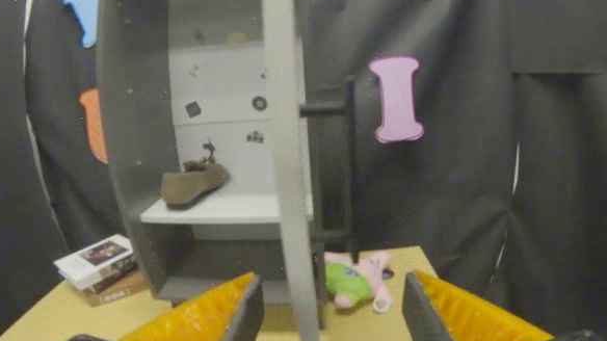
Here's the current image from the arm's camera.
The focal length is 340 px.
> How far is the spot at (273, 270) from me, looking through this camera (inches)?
25.3 inches.
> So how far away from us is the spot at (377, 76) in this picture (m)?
0.823 meters.
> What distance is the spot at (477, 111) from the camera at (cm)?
84.8 centimeters.
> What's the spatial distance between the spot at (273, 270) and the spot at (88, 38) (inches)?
36.5 inches.
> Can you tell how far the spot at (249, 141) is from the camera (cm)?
65.6 centimeters.
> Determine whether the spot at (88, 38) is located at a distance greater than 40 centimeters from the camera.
Yes.
